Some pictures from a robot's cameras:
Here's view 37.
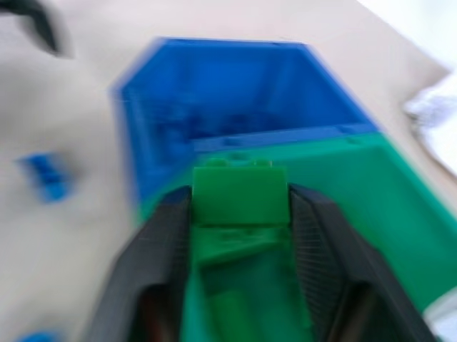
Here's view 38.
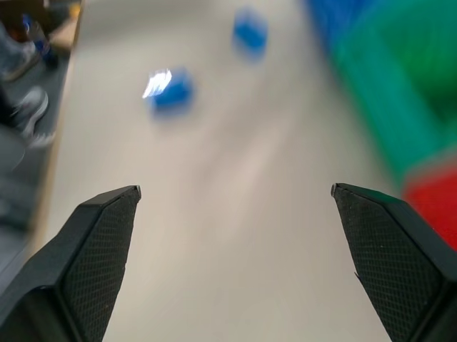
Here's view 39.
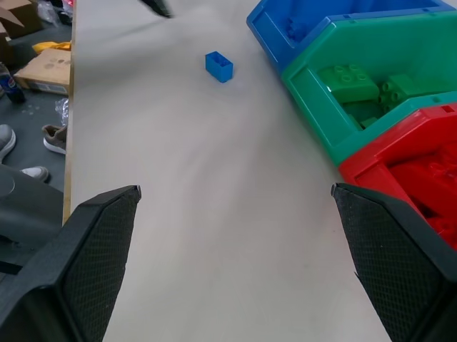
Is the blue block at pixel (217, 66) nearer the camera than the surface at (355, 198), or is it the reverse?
surface at (355, 198)
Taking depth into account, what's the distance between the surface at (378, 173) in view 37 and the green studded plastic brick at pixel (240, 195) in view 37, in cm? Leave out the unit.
14.5
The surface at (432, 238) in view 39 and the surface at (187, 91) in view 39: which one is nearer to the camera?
surface at (432, 238) in view 39
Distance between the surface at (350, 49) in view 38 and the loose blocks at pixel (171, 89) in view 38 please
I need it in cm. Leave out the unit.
14.1
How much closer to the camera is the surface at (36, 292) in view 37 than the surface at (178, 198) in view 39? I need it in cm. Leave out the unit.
6.1
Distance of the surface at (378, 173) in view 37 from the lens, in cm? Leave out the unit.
19.5
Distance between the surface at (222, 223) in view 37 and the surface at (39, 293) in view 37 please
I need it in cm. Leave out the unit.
15.5
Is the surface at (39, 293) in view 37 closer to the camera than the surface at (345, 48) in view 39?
Yep
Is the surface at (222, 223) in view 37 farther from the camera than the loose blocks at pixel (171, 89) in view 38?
Nope
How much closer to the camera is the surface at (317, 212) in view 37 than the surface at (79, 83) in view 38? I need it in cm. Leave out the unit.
18.9
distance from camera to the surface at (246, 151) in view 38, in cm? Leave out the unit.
21.5
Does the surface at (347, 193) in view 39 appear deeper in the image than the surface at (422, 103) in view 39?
Nope
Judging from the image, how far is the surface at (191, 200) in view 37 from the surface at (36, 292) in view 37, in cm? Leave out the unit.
15.3
